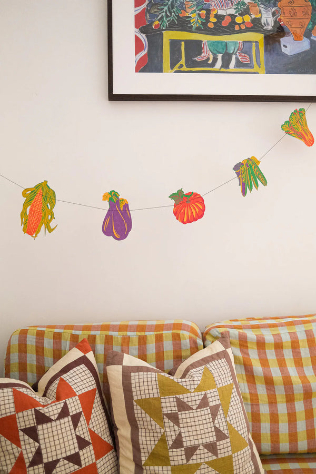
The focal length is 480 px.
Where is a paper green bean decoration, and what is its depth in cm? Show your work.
Location: (249, 175)
Edge pixels: (247, 158), (250, 191)
Size in the image = √((250 - 247)² + (191 - 158)²) = 33 px
Actual size ≈ 13.0 cm
Depth = focal length · actual size / size in the image = 480 · 13.0 / 33 = 189.1 cm
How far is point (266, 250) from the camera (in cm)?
192.0
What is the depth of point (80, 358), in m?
1.59
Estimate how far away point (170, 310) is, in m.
1.91
